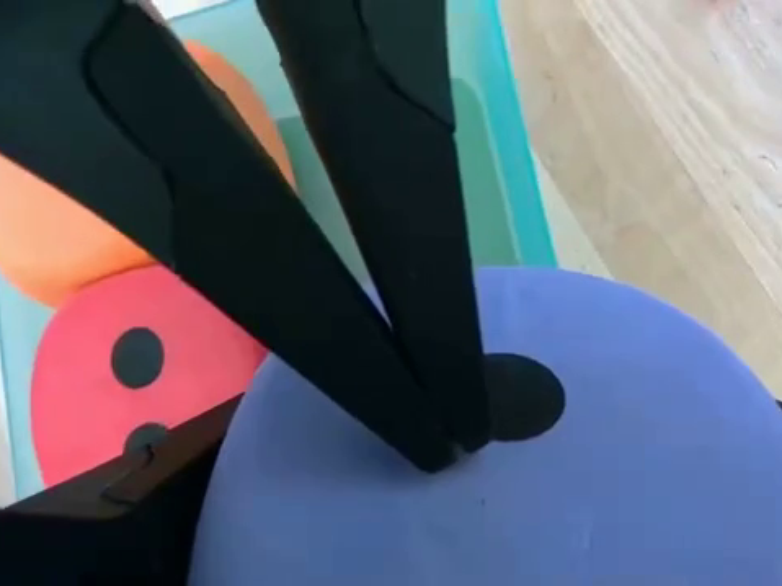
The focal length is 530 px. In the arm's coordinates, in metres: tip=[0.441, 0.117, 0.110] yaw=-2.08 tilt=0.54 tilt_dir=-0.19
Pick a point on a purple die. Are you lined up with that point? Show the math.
Purple die: at (567, 441)
Where the gripper would land: (489, 391)
Gap right in the picture ≈ 0.014 m
Gap up in the picture ≈ -0.007 m
Picture right, in the arm's axes = (cos(yaw), sin(yaw)) = (cos(-2.08), sin(-2.08)) = (-0.487, -0.873)
Picture up, in the arm's axes = (-sin(yaw), cos(yaw)) = (0.873, -0.487)
Move = gap right × picture right + gap up × picture up = 0.014 × (-0.487, -0.873) + (-0.007) × (0.873, -0.487) = (-0.013, -0.009) m
Goal = tip + move = (0.441, 0.117) + (-0.013, -0.009) = (0.428, 0.108) m
Length of the move = √((-0.013)² + (-0.009)²) = 0.016 m
Lined up (within 0.02 m)? 0.016 < 0.02, so yes
